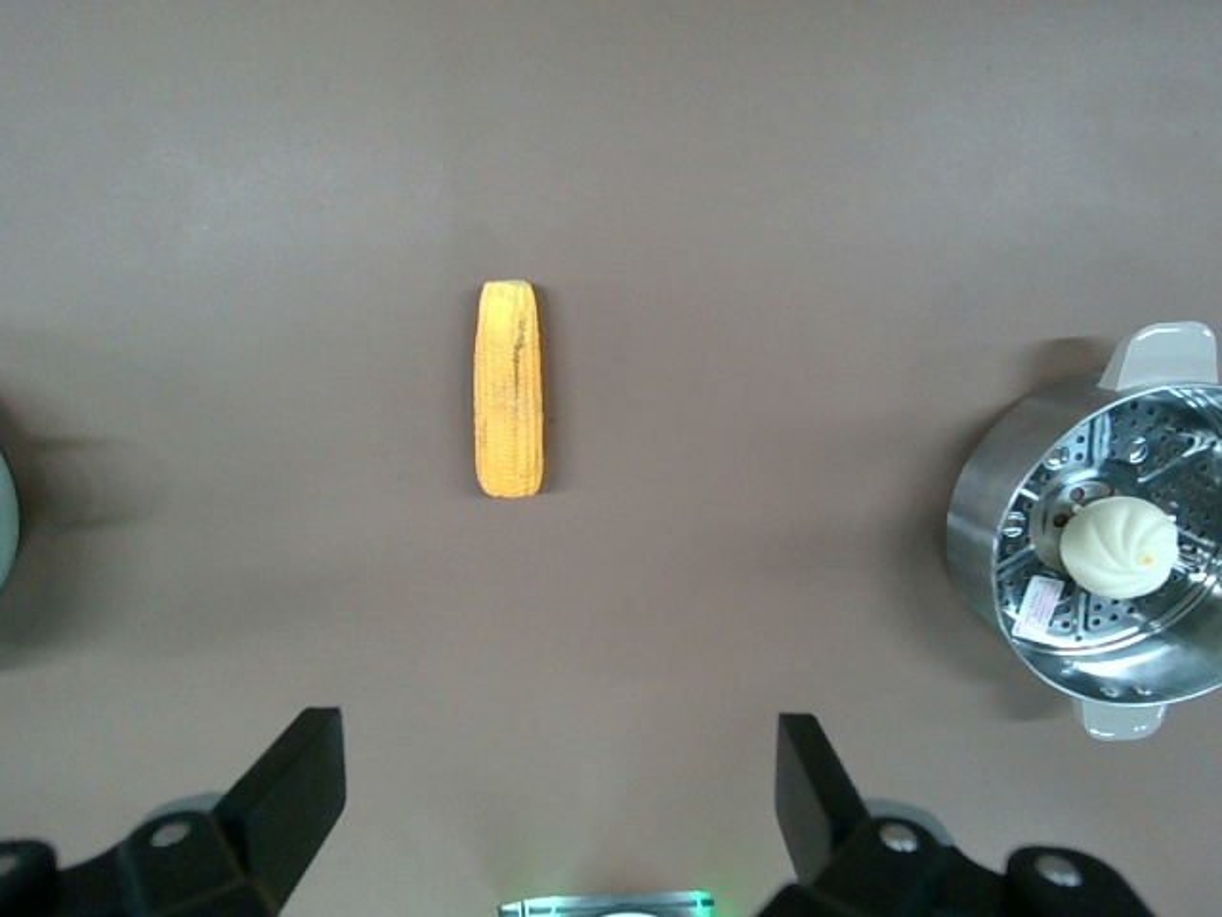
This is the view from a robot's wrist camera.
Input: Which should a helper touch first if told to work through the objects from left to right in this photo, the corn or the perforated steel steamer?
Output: the corn
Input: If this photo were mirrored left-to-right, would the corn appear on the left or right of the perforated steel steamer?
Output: right
